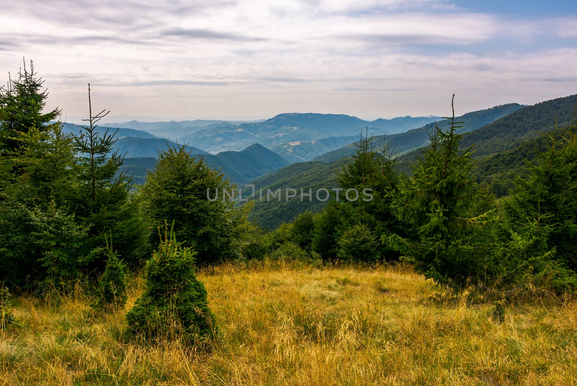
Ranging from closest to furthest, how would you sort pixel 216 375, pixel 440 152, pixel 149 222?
pixel 216 375 < pixel 440 152 < pixel 149 222

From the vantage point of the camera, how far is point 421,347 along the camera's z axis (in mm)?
4133

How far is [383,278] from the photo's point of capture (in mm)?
9297

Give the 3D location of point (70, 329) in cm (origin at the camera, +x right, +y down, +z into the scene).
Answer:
(-331, 207, 422)

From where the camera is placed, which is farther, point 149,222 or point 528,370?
point 149,222

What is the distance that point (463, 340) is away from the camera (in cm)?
426

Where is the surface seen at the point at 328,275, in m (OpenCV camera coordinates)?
(1.34, 2.79, 9.38)

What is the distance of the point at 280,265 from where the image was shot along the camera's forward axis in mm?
11906

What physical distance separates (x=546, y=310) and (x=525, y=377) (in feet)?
10.2

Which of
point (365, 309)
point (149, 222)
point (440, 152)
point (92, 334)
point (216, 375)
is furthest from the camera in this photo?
point (149, 222)

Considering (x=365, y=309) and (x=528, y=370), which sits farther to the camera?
(x=365, y=309)

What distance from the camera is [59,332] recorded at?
433 centimetres

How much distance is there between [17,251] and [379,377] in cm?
829

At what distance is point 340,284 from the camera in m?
8.26

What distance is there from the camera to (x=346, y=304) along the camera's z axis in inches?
245

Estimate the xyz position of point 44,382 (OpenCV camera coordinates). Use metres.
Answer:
(-2.63, 2.05, 3.01)

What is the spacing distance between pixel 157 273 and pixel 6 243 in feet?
17.7

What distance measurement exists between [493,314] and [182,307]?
5.59 metres

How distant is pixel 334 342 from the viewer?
4258 millimetres

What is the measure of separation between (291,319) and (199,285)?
1688 mm

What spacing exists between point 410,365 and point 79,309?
5713 millimetres

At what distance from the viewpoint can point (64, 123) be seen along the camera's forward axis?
11.6 m

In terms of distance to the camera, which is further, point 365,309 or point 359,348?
point 365,309
